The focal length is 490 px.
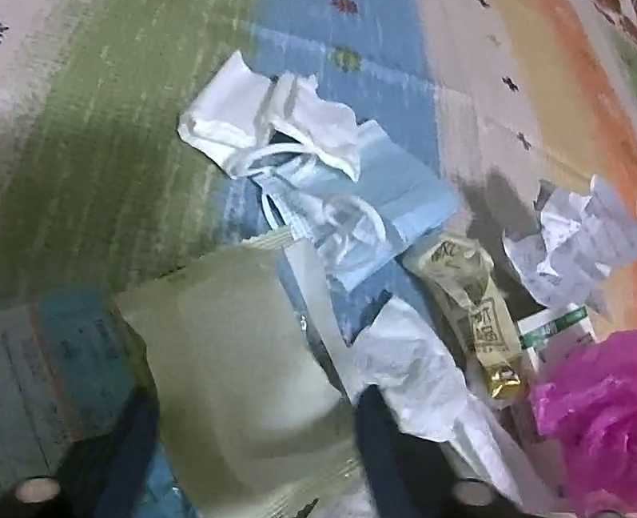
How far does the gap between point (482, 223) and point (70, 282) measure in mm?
213

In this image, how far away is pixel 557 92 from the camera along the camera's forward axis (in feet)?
1.300

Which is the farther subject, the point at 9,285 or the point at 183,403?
the point at 9,285

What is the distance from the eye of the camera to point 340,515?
0.161m

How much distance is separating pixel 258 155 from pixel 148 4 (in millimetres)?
117

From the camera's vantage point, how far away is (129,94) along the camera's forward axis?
0.658 ft

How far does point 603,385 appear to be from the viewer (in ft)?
0.597

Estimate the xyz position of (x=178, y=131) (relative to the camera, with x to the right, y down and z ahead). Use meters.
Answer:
(-0.060, -0.056, 0.202)

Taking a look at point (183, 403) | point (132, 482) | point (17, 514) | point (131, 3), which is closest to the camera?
point (17, 514)

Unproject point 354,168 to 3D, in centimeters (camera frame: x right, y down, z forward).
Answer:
(1.6, -3.9, 21.2)

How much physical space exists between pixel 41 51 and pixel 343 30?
0.592 ft

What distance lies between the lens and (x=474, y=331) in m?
0.203

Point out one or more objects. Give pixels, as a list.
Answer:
- pale green paper packet (240, 359)

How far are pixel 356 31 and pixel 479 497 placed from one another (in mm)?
284

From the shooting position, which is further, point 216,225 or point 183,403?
point 216,225

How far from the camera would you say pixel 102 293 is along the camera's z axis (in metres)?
0.164

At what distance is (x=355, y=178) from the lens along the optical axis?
0.689 ft

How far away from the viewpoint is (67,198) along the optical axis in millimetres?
171
